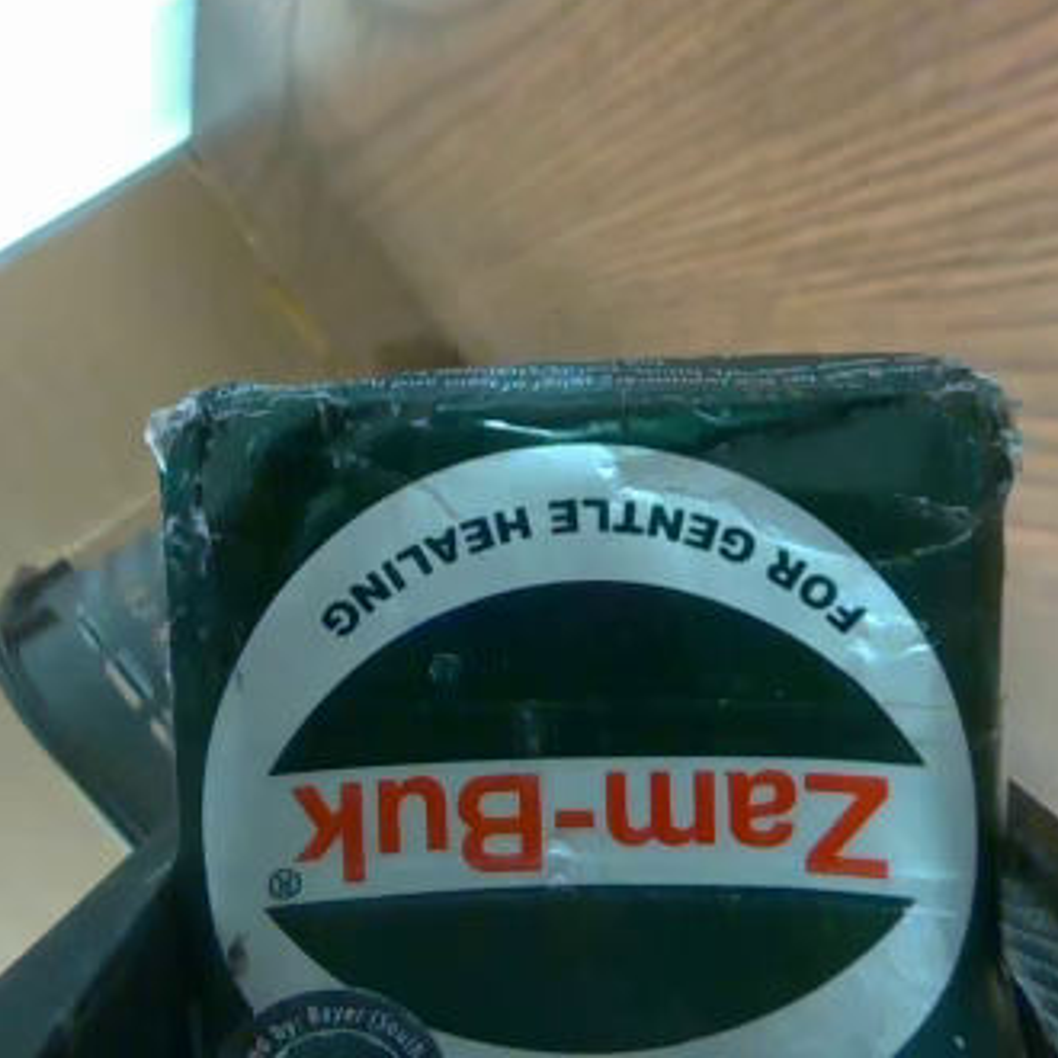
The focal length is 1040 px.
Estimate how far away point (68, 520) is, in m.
0.818
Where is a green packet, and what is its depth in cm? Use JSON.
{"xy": [585, 597], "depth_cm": 7.2}
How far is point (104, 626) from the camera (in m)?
0.545
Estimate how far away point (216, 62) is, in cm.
60.7
